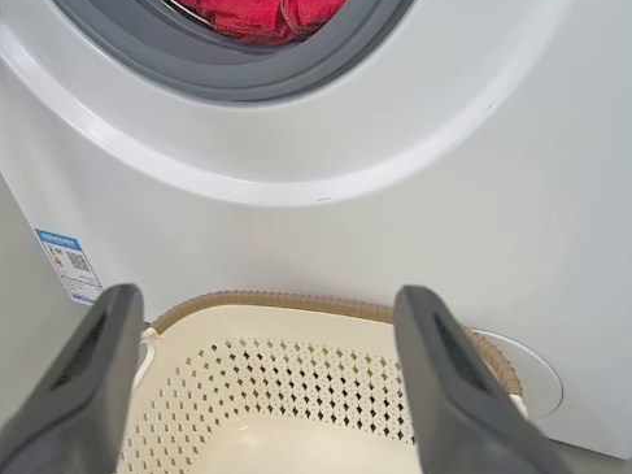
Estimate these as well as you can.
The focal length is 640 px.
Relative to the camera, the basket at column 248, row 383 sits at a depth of sixty centimetres.
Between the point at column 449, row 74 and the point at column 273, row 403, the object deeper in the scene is the point at column 273, row 403.
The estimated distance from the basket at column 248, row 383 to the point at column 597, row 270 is thirty-two centimetres.
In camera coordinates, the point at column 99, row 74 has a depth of fifty-one centimetres.
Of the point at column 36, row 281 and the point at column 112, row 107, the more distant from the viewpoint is the point at column 36, row 281.
